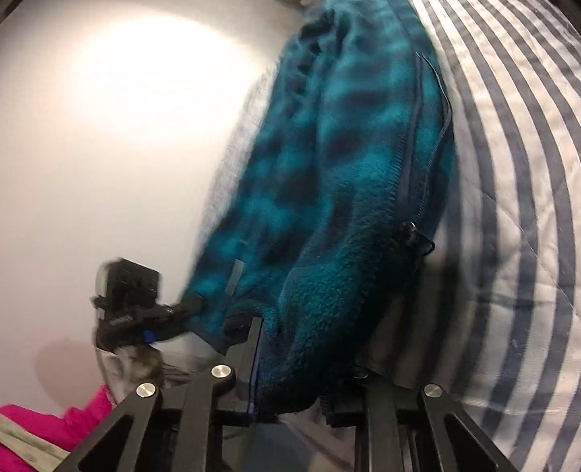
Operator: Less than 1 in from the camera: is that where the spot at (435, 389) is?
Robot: Nope.
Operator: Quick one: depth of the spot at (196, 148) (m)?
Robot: Approximately 0.594 m.
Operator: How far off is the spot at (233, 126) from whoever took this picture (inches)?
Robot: Approximately 25.5 in.
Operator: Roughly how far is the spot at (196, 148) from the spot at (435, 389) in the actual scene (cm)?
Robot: Approximately 67.3 cm.
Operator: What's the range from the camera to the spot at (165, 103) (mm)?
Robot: Approximately 546 mm.
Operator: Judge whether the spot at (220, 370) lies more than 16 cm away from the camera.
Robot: Nope.
